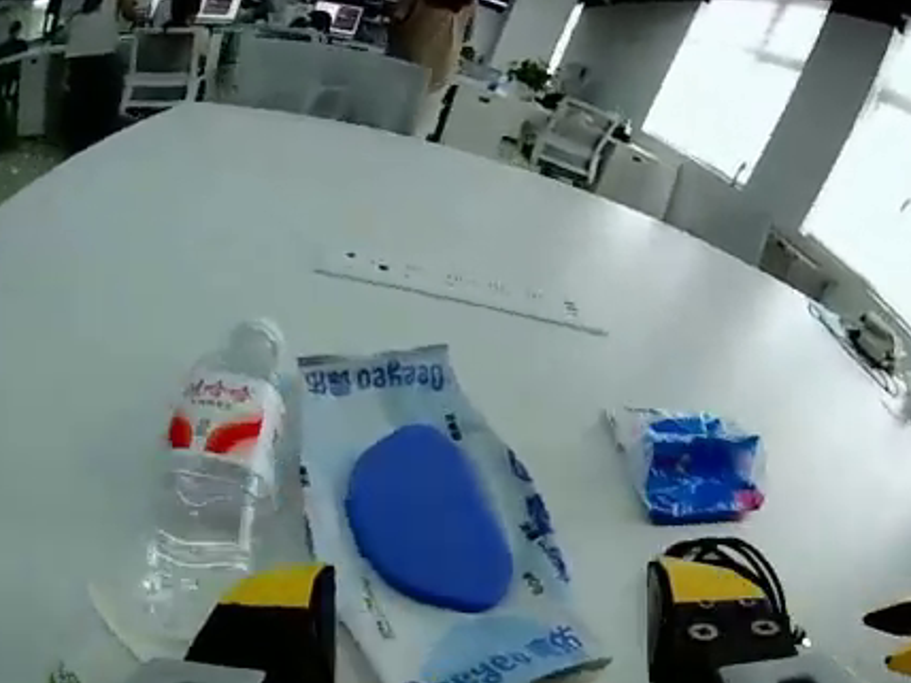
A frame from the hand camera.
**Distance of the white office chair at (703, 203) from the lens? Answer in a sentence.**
That's 1282 millimeters.

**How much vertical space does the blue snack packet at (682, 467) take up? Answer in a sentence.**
Its top is 35 millimeters up.

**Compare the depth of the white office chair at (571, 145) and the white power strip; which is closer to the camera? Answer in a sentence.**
The white power strip is closer.

